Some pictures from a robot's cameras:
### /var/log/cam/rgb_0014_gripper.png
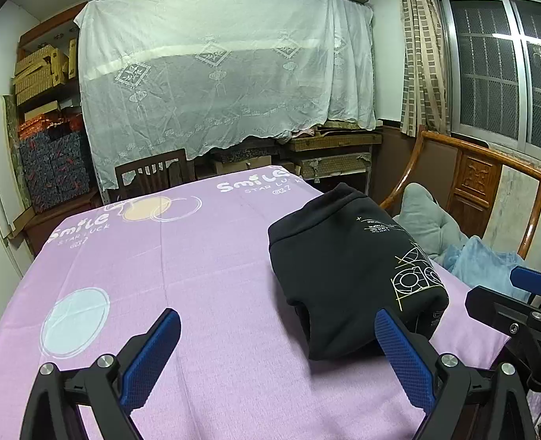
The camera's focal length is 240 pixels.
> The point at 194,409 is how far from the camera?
Around 17.6 centimeters
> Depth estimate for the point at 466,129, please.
Around 111.0 centimeters
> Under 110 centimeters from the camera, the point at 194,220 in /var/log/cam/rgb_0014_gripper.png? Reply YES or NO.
YES
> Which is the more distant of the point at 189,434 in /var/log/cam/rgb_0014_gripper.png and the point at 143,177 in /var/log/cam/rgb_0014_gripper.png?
The point at 143,177 in /var/log/cam/rgb_0014_gripper.png
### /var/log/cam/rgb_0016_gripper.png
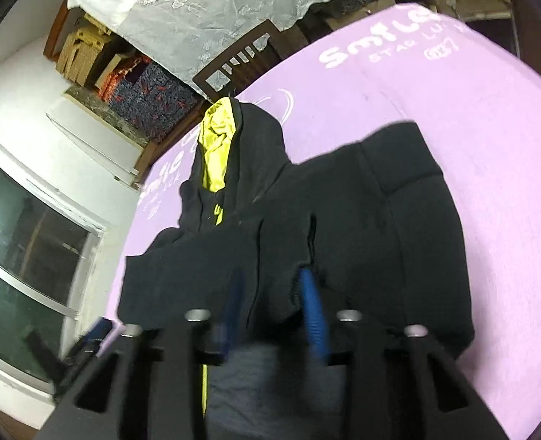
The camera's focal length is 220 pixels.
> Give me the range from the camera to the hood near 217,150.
Around 31.6 centimeters
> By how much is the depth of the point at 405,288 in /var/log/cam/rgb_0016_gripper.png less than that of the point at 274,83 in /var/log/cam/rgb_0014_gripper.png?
119.3 centimeters
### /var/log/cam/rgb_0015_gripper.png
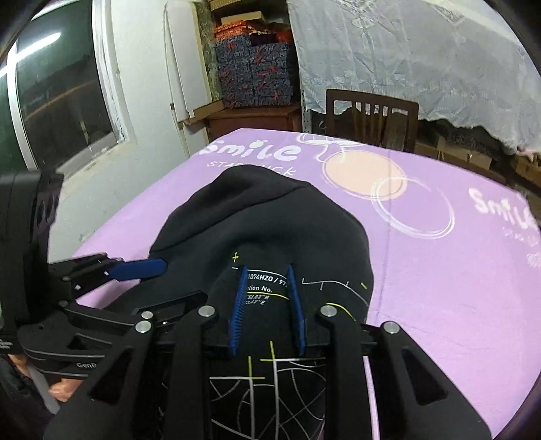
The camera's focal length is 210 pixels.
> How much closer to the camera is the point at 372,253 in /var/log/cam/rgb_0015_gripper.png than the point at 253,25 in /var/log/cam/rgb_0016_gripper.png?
43.7 centimeters
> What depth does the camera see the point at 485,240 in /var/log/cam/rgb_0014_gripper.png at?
Around 59.4 centimeters
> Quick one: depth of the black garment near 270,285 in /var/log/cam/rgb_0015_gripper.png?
Around 11.0 centimeters
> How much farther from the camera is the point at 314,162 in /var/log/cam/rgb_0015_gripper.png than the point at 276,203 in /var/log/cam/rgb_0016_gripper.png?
18.4 centimeters
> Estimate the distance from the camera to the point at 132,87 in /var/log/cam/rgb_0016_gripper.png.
Around 101.1 centimeters
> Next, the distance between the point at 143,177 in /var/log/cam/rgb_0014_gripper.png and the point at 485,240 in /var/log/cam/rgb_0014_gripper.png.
Around 145.4 centimeters
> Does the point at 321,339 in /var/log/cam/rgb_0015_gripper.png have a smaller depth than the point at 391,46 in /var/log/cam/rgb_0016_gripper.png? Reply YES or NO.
YES
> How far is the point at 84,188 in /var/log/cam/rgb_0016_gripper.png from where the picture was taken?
Around 98.2 centimeters
